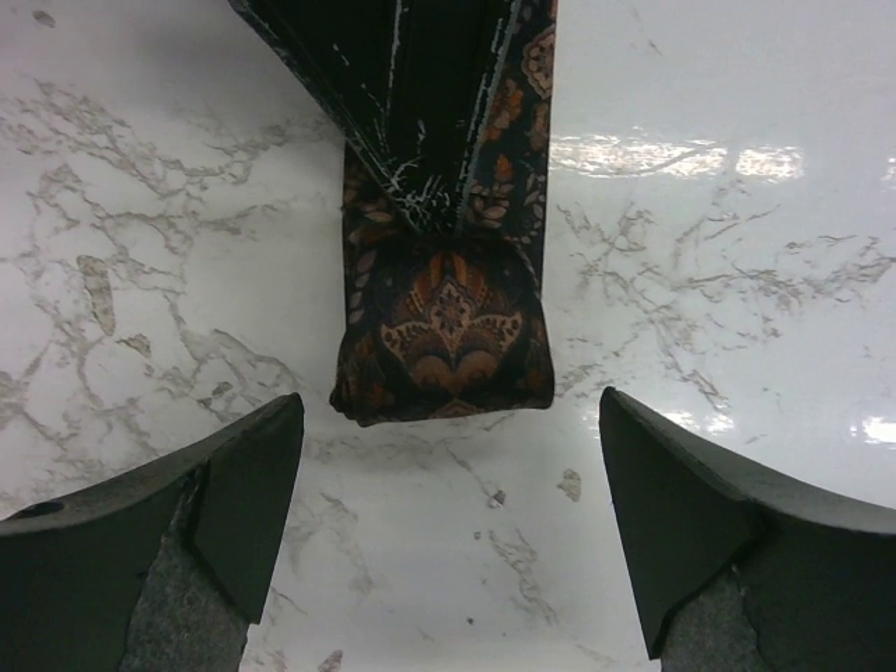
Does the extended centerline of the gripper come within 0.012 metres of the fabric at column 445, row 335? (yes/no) no
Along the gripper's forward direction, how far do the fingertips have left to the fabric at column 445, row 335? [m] 0.007
